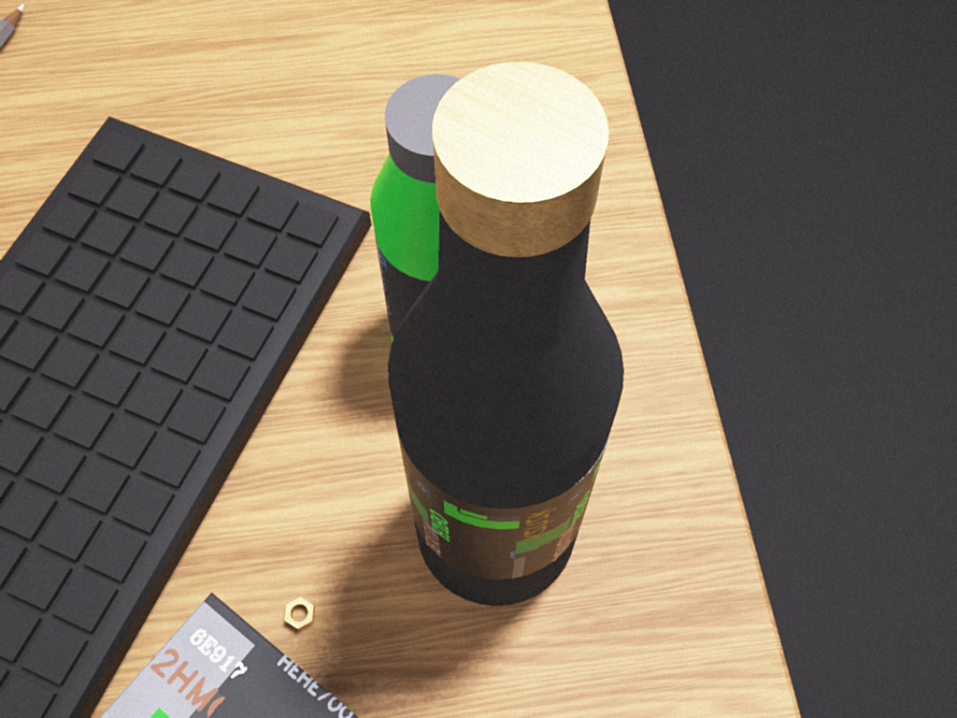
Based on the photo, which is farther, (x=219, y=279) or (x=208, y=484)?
(x=219, y=279)

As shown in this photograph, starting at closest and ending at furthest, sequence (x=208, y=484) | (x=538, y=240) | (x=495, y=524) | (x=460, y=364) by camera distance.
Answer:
1. (x=538, y=240)
2. (x=460, y=364)
3. (x=495, y=524)
4. (x=208, y=484)

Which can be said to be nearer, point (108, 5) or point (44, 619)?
point (44, 619)

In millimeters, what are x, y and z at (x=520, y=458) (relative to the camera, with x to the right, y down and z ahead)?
(10, 23, 236)

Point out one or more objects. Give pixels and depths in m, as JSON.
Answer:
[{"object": "bottle", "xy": [507, 337], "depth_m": 0.206}]

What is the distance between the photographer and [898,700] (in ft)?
3.549

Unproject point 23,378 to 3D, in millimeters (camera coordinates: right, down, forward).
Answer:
(-175, 7, 386)

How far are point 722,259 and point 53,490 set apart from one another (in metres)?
1.089

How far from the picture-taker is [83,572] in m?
0.356

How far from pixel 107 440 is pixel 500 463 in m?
0.199

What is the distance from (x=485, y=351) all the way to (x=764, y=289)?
1.160 m

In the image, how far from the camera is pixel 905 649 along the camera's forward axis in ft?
3.628

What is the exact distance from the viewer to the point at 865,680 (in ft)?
3.580

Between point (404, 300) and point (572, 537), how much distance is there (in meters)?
0.099

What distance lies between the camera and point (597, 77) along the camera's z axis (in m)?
0.475

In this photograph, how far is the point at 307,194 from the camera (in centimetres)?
42.8

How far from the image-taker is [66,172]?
0.435m

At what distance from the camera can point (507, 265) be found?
183 millimetres
